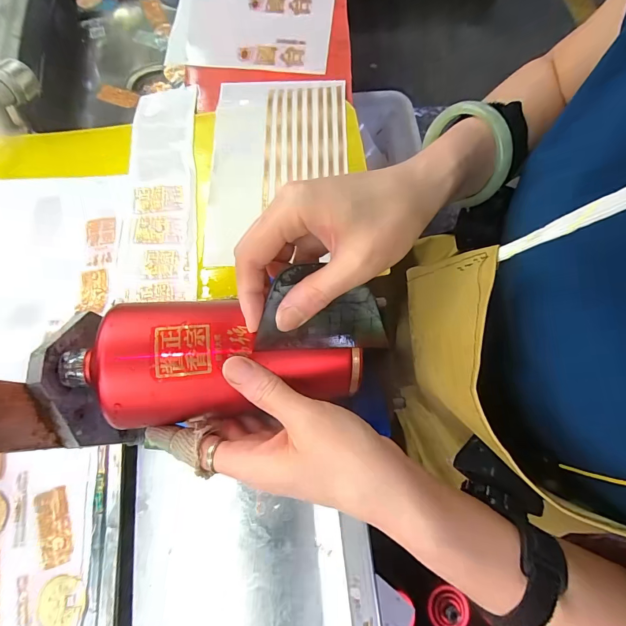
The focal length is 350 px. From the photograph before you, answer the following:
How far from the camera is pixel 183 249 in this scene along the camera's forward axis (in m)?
0.382

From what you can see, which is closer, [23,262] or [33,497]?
[33,497]

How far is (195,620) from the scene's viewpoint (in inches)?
11.28

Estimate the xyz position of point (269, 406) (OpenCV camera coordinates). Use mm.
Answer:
(-26, 54, 206)

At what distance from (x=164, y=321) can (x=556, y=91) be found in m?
0.338

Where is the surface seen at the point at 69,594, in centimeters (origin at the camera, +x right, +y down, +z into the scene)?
(-19.9, 23.1, 28.9)

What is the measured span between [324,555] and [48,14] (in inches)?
32.86

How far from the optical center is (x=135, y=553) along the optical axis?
0.998 feet

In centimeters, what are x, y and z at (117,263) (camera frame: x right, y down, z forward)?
(-21.1, -5.3, 38.0)

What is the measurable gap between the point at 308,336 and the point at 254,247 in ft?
0.219

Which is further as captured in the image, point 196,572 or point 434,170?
point 196,572

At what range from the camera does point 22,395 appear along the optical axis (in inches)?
8.41

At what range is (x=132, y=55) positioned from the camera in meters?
0.565

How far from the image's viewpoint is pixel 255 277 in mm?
213

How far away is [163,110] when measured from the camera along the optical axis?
17.21 inches

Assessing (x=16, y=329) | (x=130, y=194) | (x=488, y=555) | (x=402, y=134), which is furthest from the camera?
(x=402, y=134)

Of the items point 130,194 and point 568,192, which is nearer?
point 568,192

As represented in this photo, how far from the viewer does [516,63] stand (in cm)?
184.4

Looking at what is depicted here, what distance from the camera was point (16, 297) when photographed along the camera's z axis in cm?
37.4

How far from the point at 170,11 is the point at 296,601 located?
836 mm

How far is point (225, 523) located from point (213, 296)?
210mm

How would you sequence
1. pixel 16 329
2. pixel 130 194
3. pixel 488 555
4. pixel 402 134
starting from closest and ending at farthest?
pixel 488 555
pixel 16 329
pixel 130 194
pixel 402 134

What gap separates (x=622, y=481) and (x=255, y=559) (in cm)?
26.6
